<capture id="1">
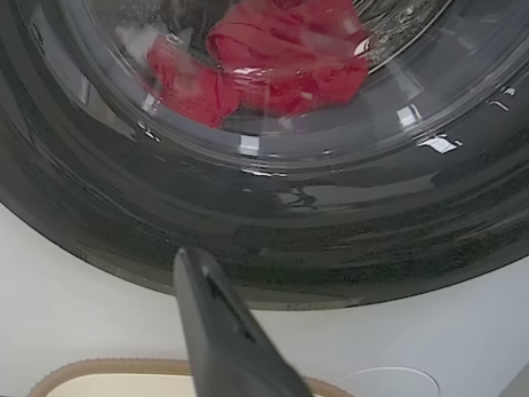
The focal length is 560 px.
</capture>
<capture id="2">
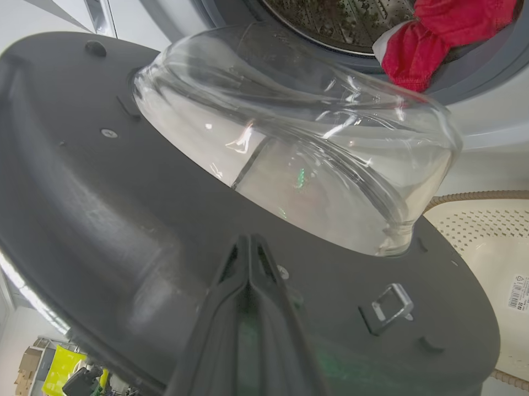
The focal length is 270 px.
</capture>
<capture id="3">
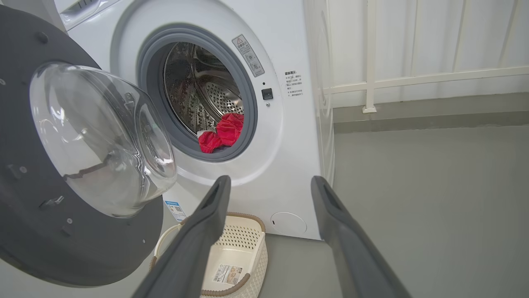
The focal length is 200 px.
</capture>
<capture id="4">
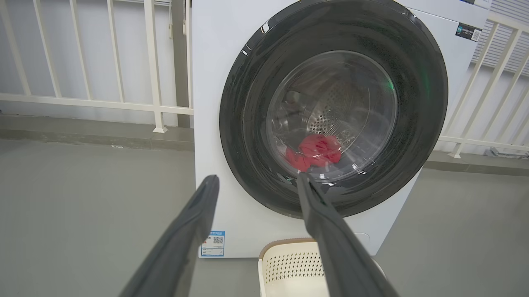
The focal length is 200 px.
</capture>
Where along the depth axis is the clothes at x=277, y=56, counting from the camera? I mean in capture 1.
42.8 centimeters

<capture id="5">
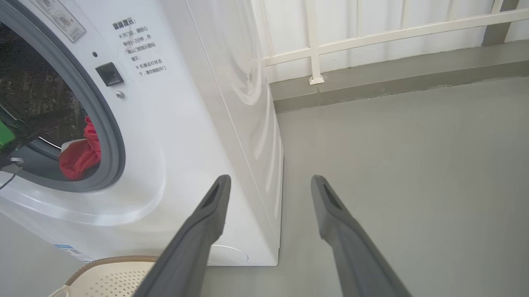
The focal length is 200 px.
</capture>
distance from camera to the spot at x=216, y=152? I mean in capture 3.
57.4 centimeters

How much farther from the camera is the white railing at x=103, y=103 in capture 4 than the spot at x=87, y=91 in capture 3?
81.6 centimeters

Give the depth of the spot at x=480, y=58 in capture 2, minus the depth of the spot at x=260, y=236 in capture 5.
-8.0 centimeters

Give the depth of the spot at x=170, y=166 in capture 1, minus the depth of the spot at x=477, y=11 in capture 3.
-44.0 centimeters

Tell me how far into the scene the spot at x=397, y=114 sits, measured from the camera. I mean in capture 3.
104.8 centimeters

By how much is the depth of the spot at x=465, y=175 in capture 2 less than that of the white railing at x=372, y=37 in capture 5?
40.9 centimeters

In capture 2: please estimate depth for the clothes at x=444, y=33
29.8 centimeters

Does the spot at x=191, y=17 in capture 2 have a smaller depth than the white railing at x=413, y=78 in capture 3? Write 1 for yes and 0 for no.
1

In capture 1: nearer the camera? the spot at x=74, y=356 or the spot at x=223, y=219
the spot at x=223, y=219

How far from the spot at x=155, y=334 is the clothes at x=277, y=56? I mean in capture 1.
23.8 centimeters

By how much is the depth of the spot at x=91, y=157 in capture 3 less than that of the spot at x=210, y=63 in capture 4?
9.4 centimeters

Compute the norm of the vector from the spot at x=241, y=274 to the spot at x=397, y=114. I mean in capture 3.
104.1 centimeters

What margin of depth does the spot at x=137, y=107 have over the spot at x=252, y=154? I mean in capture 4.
69.3 centimeters

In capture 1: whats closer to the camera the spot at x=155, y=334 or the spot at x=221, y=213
the spot at x=221, y=213

